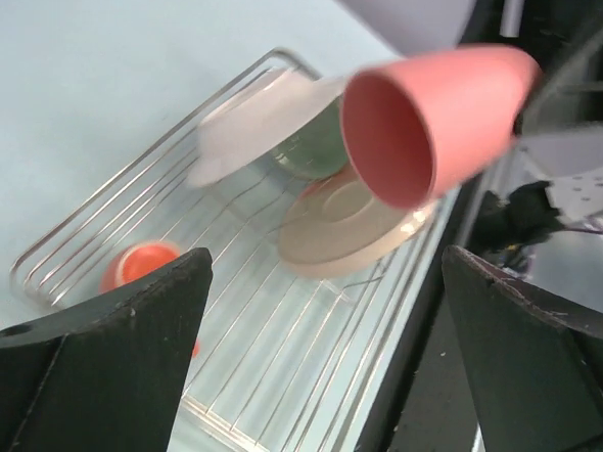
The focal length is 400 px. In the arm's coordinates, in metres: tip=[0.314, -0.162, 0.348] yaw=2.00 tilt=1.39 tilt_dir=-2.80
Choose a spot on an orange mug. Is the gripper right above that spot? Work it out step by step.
Orange mug: pixel (427, 119)
Where the gripper would land: (189, 361)
Error right in the image ≈ 0.045 m
Error up in the image ≈ 0.070 m
Image right, in the arm's axes = (cos(yaw), sin(yaw)) = (cos(2.00), sin(2.00)) = (-0.416, 0.909)
Image up, in the arm's axes = (-sin(yaw), cos(yaw)) = (-0.909, -0.416)
Move = error right · image right + error up · image up = 0.045 · (-0.416, 0.909) + 0.070 · (-0.909, -0.416) = (-0.082, 0.012) m
New position = tip + move = (0.314, -0.162) + (-0.082, 0.012) = (0.232, -0.150) m
Distance to move = √((-0.082)² + 0.012²) = 0.083 m
Lined up (within 0.02 m)? 0.083 ≥ 0.02, so no
